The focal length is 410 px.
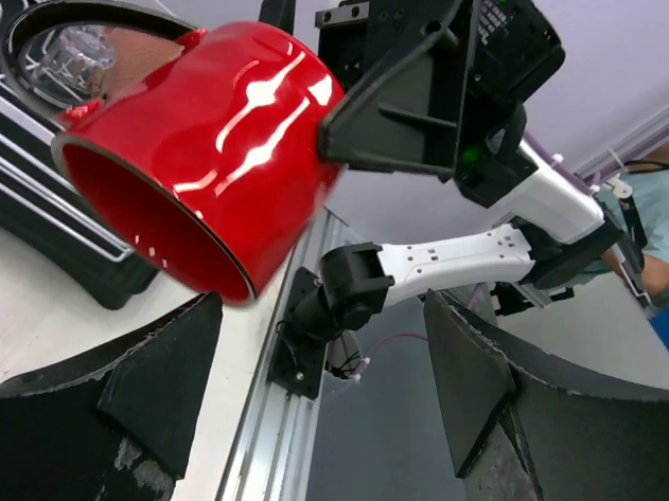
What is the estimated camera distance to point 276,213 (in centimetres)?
14.5

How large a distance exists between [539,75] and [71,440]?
12.38 inches

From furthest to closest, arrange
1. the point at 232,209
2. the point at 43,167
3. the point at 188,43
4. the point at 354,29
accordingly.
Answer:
the point at 43,167
the point at 354,29
the point at 188,43
the point at 232,209

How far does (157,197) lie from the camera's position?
178mm

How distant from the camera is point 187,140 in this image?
0.128 metres

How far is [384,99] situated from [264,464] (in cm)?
38.7

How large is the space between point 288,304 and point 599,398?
52.6 centimetres

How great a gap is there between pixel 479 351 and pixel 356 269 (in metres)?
0.387

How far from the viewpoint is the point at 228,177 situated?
13.1 cm

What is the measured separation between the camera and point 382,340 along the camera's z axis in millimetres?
678

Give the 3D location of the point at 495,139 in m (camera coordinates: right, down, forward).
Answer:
(0.126, -0.087, 0.319)

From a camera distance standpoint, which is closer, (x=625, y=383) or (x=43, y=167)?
(x=625, y=383)

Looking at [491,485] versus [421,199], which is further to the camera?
[421,199]

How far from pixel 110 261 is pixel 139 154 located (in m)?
0.294

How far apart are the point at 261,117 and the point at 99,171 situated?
7.0cm

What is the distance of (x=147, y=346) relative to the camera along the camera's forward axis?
0.095 m

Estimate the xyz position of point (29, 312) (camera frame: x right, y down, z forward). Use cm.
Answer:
(-26.1, 5.3, 35.4)

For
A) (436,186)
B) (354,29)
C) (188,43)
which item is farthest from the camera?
(436,186)

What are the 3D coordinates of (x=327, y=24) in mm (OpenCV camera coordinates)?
(-4, -134, 245)

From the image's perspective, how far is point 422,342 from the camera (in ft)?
2.510

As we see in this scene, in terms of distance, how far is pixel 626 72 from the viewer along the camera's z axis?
1.961ft

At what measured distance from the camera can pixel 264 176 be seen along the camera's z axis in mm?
139

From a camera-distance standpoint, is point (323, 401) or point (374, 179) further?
point (374, 179)
